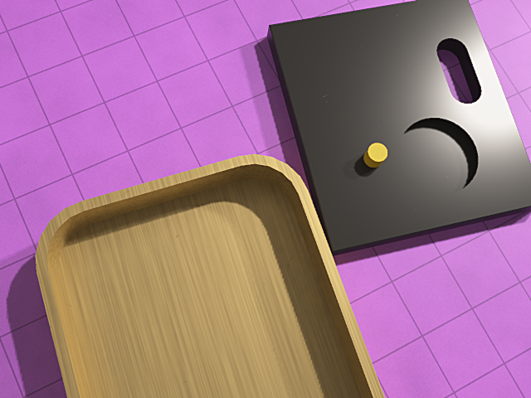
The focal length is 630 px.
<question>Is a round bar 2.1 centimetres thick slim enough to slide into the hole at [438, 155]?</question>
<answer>Yes</answer>
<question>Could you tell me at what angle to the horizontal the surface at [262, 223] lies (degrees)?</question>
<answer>0 degrees</answer>
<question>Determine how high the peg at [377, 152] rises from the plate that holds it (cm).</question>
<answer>0.9 centimetres</answer>
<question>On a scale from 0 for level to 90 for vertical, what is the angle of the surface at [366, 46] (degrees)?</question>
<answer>0 degrees</answer>
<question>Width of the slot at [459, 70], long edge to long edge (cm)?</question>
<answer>1.7 centimetres</answer>
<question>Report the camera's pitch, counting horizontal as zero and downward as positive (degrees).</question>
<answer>72 degrees</answer>
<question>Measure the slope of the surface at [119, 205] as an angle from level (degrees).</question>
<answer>89 degrees</answer>
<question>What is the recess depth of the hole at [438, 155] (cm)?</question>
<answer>0.6 centimetres</answer>
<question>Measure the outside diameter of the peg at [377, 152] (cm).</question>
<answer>1.0 centimetres</answer>
